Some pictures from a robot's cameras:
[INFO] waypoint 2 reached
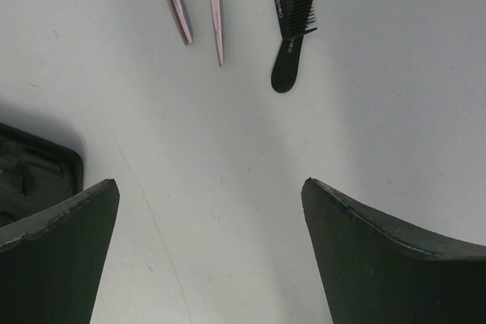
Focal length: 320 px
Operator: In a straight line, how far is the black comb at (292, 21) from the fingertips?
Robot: ~180mm
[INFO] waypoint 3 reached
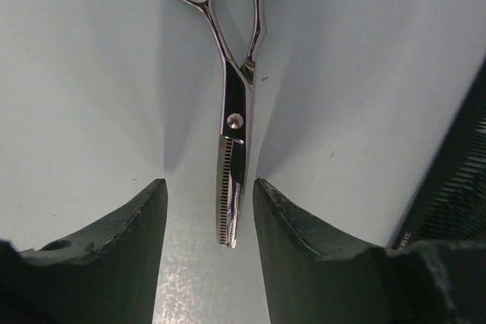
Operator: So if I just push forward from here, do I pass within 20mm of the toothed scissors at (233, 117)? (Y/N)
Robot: N
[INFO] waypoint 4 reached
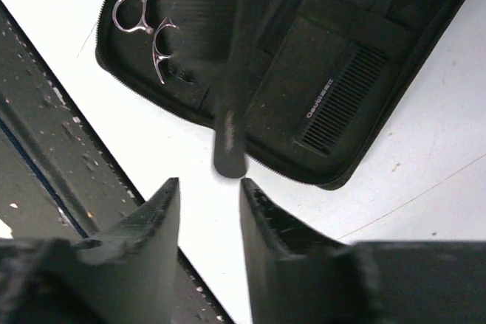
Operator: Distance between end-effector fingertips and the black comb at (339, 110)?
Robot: ~122mm
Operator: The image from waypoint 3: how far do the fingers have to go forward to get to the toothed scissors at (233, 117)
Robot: ~14mm
